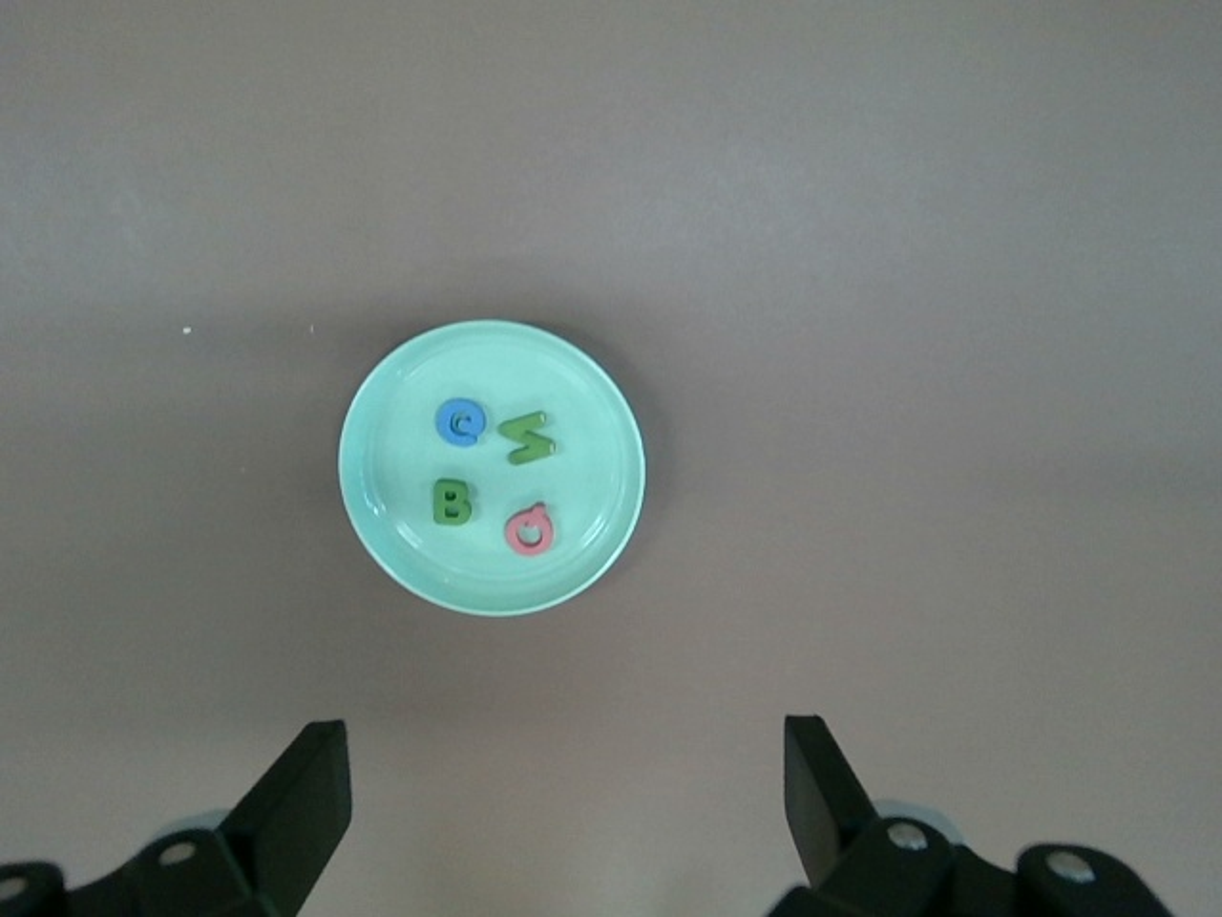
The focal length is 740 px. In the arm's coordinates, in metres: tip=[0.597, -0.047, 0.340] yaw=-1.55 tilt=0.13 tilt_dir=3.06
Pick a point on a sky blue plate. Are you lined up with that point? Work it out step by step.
Sky blue plate: pixel (493, 453)
Where the gripper would land: (600, 429)
Gap right in the picture ≈ -0.071 m
Gap up in the picture ≈ -0.016 m
Picture right, in the arm's axes = (cos(yaw), sin(yaw)) = (cos(-1.55), sin(-1.55)) = (0.021, -1.000)
Picture up, in the arm's axes = (-sin(yaw), cos(yaw)) = (1.000, 0.021)
Move = gap right × picture right + gap up × picture up = -0.071 × (0.021, -1.000) + (-0.016) × (1.000, 0.021) = (-0.017, 0.071) m
Goal = tip + move = (0.597, -0.047) + (-0.017, 0.071) = (0.580, 0.024) m
Length of the move = √((-0.017)² + 0.071²) = 0.073 m
Lined up (within 0.02 m)? 0.073 ≥ 0.02, so no
